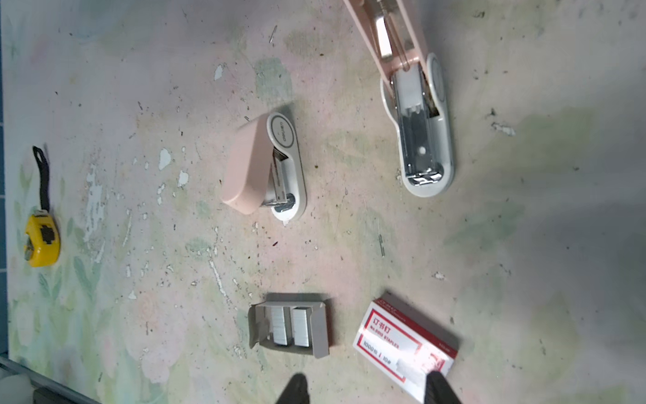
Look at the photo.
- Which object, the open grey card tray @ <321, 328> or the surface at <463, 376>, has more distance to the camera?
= open grey card tray @ <321, 328>
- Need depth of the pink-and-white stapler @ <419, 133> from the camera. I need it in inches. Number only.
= 6.1
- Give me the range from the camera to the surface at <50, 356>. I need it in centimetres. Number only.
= 48.3
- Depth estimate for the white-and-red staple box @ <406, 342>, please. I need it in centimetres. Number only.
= 15.9
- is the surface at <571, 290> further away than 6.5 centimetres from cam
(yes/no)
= yes
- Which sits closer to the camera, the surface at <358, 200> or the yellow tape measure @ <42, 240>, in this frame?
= surface at <358, 200>
